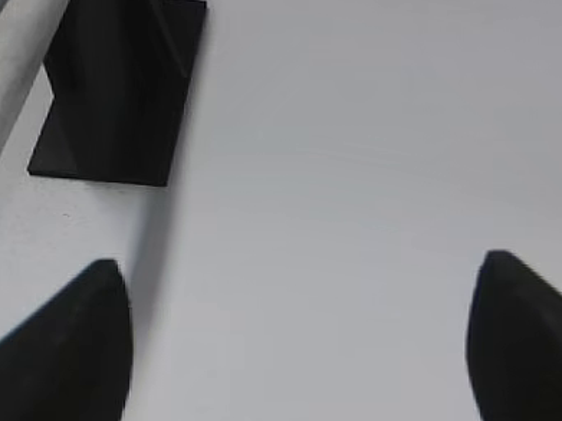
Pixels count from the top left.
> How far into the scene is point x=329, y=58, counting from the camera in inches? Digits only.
18.1
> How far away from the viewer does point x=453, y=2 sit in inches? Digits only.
19.4
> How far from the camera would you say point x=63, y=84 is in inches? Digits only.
13.1
